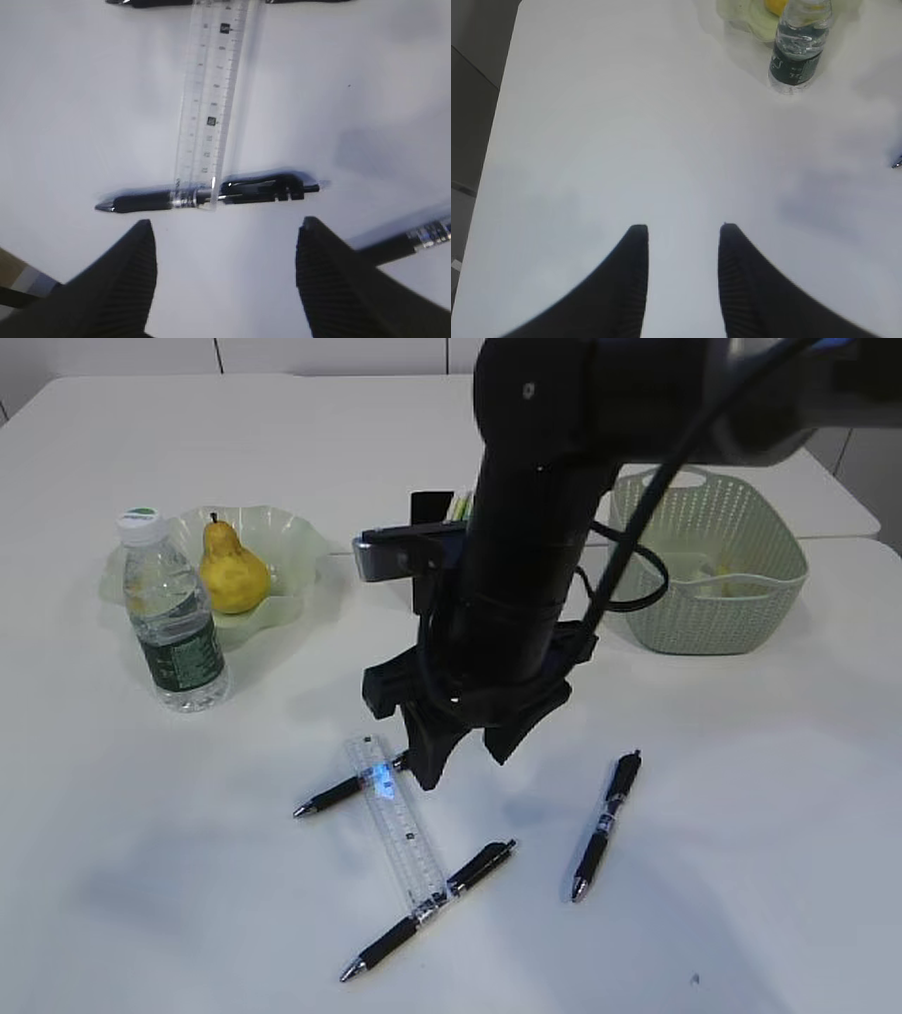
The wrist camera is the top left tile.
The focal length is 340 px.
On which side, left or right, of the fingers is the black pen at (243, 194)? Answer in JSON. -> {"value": "right"}
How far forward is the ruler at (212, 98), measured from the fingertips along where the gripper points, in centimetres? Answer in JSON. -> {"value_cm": 10.1}
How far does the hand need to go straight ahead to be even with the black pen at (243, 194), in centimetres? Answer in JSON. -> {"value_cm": 8.0}
